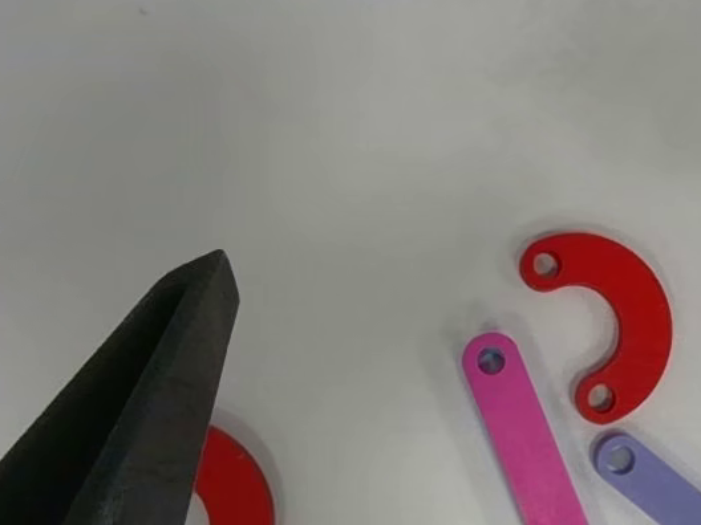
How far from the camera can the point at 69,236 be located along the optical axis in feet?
1.024

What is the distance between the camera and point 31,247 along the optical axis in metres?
0.313

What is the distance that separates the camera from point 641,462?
284 mm

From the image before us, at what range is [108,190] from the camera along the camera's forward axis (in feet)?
1.027

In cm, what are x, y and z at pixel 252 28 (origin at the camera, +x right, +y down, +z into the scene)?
(-3.2, -8.1, 31.6)

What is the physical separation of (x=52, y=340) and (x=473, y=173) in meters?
0.154

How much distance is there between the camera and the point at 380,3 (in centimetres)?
31.4

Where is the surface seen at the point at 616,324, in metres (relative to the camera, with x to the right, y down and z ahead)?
(0.095, 0.022, 0.295)

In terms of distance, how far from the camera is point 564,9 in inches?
12.19

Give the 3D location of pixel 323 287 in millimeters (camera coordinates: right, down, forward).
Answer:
(-8, 9, 304)

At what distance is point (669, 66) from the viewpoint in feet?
1.000

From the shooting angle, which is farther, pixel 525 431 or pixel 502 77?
pixel 502 77

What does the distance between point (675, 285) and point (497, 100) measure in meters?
0.093

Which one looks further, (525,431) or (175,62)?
(175,62)

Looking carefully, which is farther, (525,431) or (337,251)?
(337,251)

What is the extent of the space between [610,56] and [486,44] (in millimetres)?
45

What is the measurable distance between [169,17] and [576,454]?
209mm

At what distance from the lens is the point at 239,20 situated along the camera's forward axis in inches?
12.48

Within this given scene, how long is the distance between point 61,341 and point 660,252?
210 mm

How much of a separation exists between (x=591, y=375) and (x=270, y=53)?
6.29 inches

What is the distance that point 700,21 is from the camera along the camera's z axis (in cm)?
30.6
